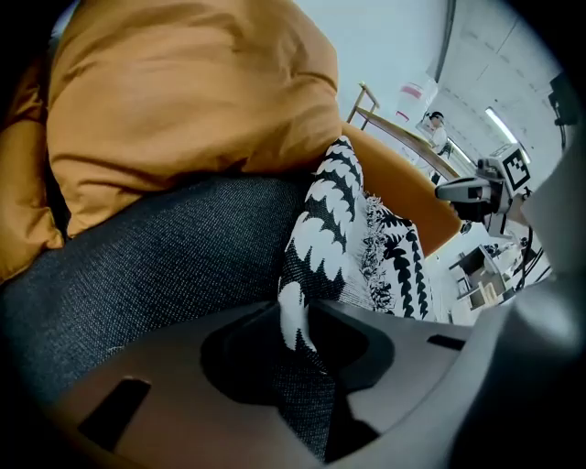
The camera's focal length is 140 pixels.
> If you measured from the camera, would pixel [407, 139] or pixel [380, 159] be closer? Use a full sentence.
Of pixel [380, 159] and pixel [407, 139], the one nearer the lens is pixel [380, 159].
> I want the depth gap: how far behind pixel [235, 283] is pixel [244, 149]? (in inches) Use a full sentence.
Relative to the camera, pixel [244, 149] is deeper than pixel [235, 283] by 2.1 inches.
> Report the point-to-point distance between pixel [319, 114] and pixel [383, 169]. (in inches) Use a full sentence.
The actual distance between pixel [319, 114] and pixel [383, 169] is close to 9.1 inches.
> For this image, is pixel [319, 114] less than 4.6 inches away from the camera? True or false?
false
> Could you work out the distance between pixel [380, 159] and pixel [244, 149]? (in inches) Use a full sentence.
Measured point to point, pixel [380, 159] and pixel [244, 149] are 13.8 inches apart.
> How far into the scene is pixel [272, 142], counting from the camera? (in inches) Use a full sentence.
From the viewpoint of this photo, pixel [272, 142] is 6.7 inches away.
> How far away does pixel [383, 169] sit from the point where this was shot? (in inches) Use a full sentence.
From the viewpoint of this photo, pixel [383, 169] is 12.4 inches away.
